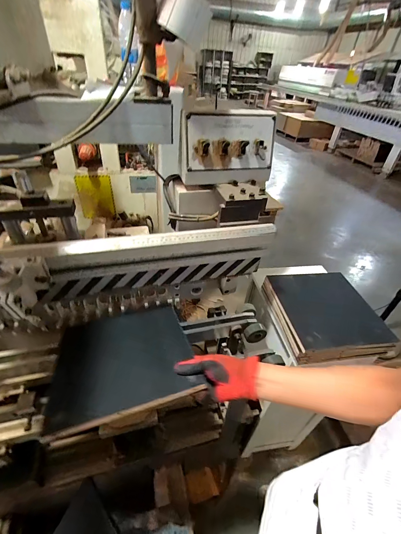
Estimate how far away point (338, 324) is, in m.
0.737
